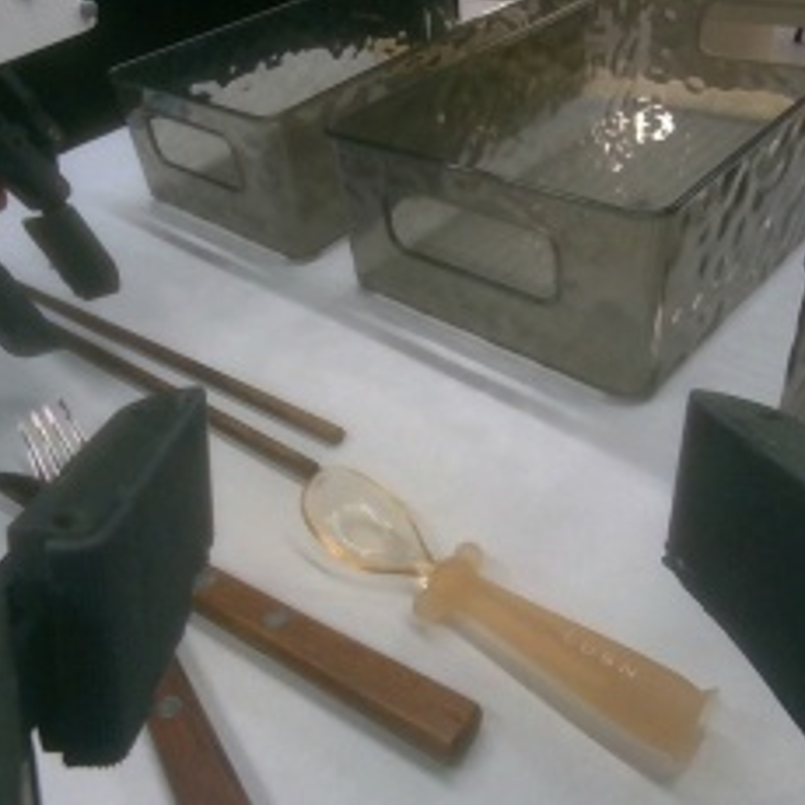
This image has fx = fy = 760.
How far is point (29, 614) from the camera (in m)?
0.066
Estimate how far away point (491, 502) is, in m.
0.249
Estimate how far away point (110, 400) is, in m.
0.321
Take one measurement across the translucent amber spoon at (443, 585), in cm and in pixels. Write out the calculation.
True size ≈ 13.6 cm
Endpoints: (306, 499), (694, 744)
Size in the image = √((694 − 306)² + (744 − 499)²) = 459 px
